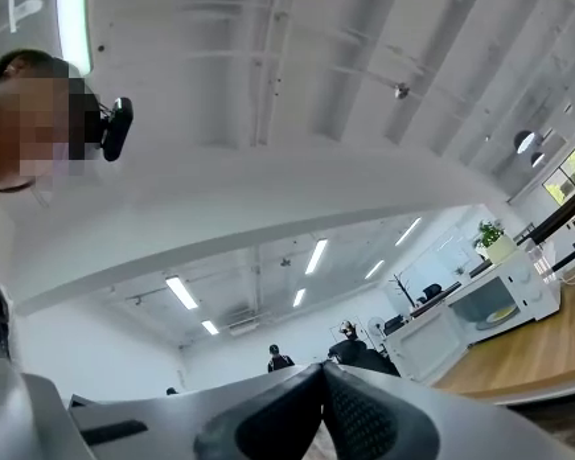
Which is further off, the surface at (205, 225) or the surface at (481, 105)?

surface at (481, 105)

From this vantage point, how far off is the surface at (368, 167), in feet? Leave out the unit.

8.7

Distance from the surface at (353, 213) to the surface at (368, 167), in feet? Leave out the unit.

3.5

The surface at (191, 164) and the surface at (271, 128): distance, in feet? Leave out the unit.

3.2

